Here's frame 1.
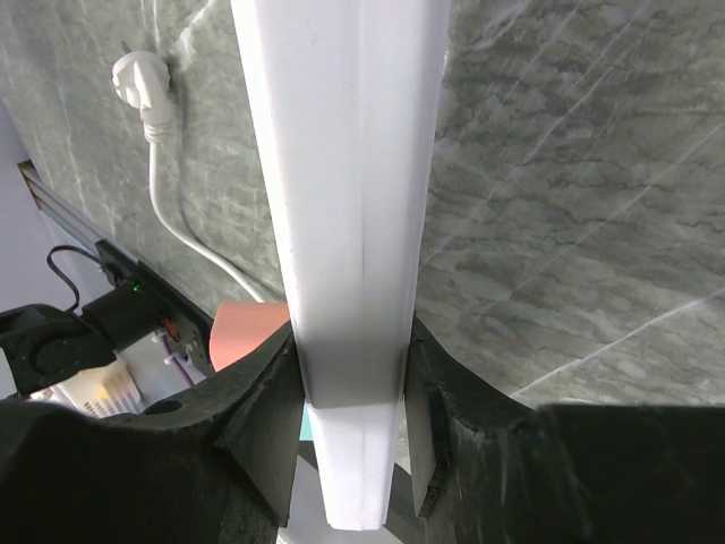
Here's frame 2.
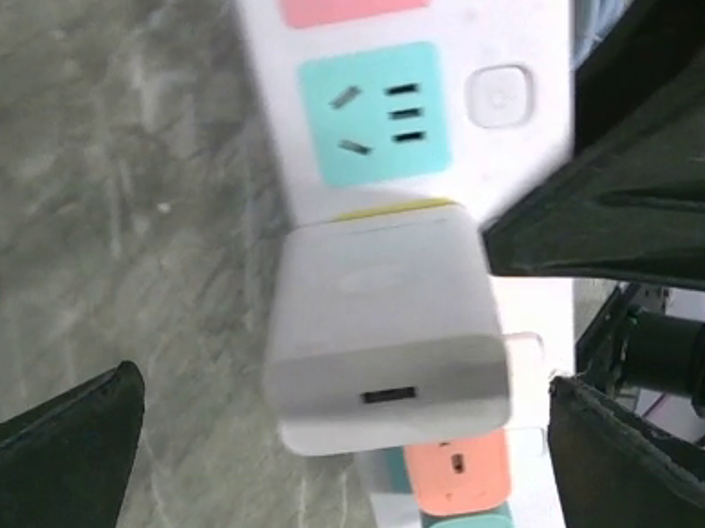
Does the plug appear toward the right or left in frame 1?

left

